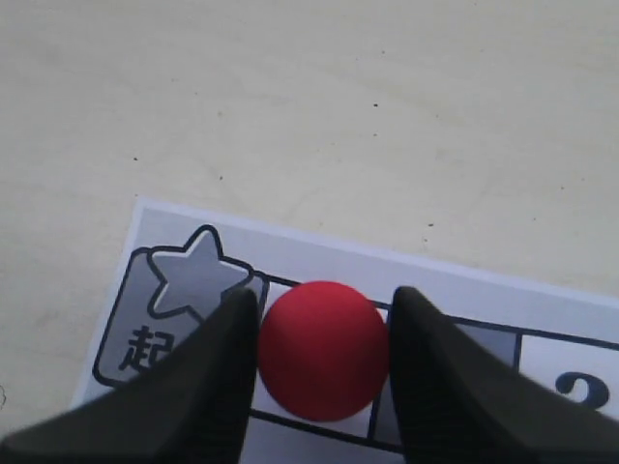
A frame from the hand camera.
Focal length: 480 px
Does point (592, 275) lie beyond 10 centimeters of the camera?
Yes.
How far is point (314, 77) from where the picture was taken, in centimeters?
Roughly 20.2 centimeters.
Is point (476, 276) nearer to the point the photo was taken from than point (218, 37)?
Yes.
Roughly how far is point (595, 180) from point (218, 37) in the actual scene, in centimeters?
About 16.5 centimeters.
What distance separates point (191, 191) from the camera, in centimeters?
18.8 centimeters.
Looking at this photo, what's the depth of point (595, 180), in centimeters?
18.8 centimeters.
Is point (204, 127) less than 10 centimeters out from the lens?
No.
